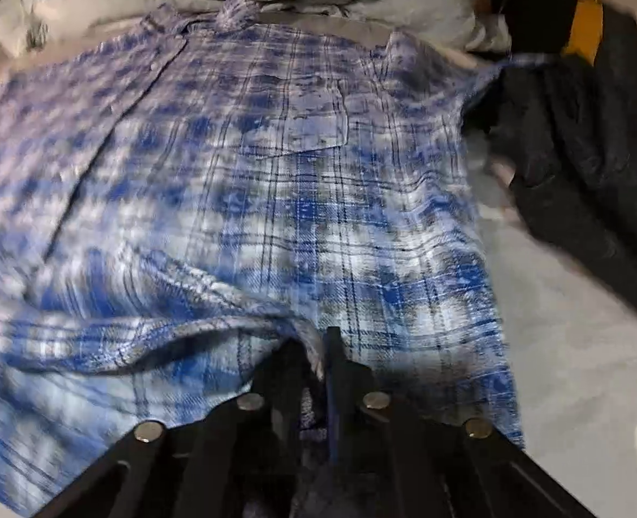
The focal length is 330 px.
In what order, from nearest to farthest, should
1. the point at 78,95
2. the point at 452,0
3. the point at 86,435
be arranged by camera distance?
the point at 86,435, the point at 78,95, the point at 452,0

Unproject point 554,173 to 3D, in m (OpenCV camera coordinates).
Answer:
(0.130, -0.046, 0.144)

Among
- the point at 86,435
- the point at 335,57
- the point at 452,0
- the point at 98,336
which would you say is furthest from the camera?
the point at 452,0

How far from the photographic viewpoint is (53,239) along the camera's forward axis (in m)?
0.156

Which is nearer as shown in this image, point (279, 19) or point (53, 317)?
point (53, 317)

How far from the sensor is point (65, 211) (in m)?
0.168

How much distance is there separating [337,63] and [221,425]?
1.205 feet

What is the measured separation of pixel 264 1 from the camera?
45.1 centimetres

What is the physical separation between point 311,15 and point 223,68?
288 mm

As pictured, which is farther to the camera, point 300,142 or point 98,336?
point 300,142

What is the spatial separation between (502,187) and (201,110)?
23.8 cm

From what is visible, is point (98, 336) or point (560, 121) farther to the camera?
point (560, 121)

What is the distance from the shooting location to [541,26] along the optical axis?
18.61 inches

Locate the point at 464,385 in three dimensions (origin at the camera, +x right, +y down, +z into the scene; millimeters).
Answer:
(60, 52, 122)

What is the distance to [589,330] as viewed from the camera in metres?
0.140

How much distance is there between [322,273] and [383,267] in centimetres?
3.0

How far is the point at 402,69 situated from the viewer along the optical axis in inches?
11.58

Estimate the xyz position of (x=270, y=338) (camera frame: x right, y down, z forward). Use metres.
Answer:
(-0.018, 0.029, 0.118)

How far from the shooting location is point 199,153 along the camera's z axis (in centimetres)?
20.6

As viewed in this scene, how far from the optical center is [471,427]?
0.225ft

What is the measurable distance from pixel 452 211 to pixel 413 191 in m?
0.029

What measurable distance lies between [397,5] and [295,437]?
0.612 metres

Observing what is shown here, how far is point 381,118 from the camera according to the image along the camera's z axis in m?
0.242
